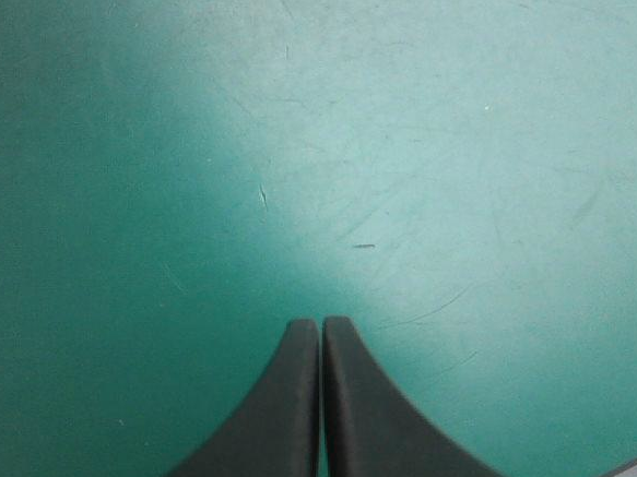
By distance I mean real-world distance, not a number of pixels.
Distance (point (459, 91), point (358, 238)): 8.6cm
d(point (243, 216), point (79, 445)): 11.7cm
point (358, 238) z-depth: 24.4cm
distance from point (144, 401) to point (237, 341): 4.6cm
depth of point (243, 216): 24.4cm
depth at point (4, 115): 24.7cm
